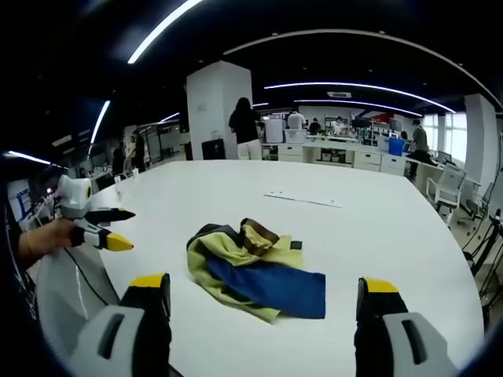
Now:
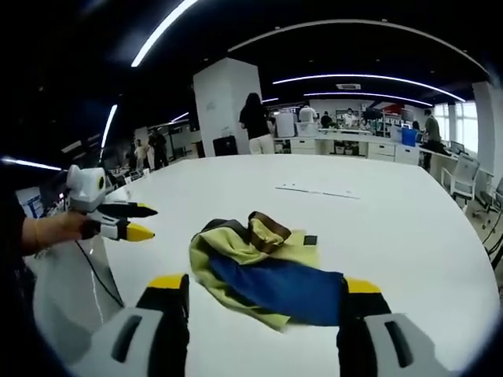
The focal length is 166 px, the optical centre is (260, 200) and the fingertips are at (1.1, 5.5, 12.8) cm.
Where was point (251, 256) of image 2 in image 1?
[243, 258]
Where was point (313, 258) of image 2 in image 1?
[298, 260]
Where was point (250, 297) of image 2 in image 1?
[244, 294]
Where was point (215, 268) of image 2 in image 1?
[213, 268]
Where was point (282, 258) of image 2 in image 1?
[271, 260]
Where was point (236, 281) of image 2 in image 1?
[231, 280]
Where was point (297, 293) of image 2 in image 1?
[285, 290]
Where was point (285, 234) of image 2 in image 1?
[274, 239]
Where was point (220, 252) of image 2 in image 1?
[215, 254]
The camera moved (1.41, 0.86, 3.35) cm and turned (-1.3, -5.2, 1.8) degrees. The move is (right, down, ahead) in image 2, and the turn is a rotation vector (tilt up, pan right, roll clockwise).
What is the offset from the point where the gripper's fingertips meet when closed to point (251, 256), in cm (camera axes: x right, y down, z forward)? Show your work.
In image 1: (243, 258)
Lens distortion: small
Corrected for the turn = (243, 258) rotated by (1.3, 5.2, -1.8) degrees = (260, 254)
Parallax in x = 260 - 251 = 9 px, too small to triangulate
Estimated depth ≈ 26.3 cm
Right of the camera ≈ -1.5 cm
Down from the camera ≈ 9.2 cm
From the fingertips = (right, down, depth) - fingertips = (-1.5, 9.2, 26.3) - (1.1, 5.5, 12.8) = (-2.6, 3.7, 13.5) cm
Would closing now pinch that exact spot? no
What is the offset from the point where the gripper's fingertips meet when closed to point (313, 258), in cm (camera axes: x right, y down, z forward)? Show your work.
In image 1: (298, 260)
Lens distortion: small
Corrected for the turn = (298, 260) rotated by (1.3, 5.2, -1.8) degrees = (316, 256)
Parallax in x = 316 - 313 = 3 px, too small to triangulate
Estimated depth ≈ 26.4 cm
Right of the camera ≈ 9.1 cm
Down from the camera ≈ 9.9 cm
From the fingertips = (right, down, depth) - fingertips = (9.1, 9.9, 26.4) - (1.1, 5.5, 12.8) = (8.0, 4.4, 13.6) cm
Would closing now pinch that exact spot? no
